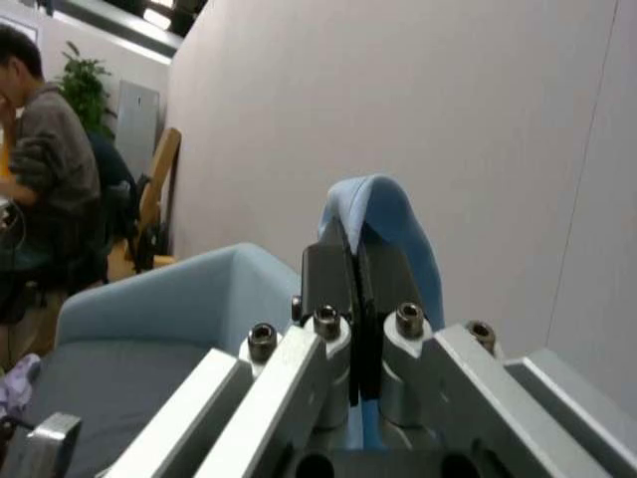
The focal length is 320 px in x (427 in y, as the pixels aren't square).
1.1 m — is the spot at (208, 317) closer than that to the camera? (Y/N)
N
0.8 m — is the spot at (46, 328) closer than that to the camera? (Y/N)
N
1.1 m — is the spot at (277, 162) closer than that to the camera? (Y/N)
N
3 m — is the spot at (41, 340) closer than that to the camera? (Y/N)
Y
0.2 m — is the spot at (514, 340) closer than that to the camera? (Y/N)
N
